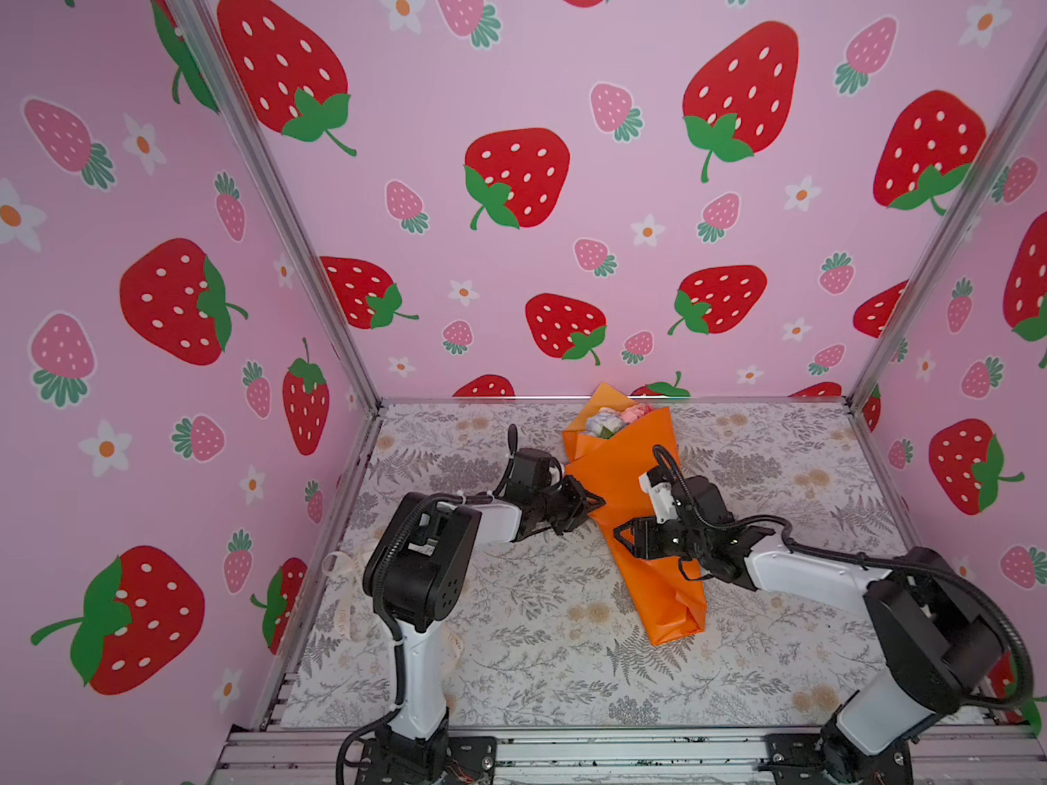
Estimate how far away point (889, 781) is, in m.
0.734
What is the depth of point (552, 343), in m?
1.154
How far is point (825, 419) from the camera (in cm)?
121.1
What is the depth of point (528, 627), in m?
0.891
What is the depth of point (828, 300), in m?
1.073
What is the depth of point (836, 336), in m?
1.147
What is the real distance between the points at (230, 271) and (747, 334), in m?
0.968
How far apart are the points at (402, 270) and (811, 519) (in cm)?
96.5
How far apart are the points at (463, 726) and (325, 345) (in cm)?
81.4
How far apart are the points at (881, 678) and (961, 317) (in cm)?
72.8
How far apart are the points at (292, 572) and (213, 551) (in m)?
0.193
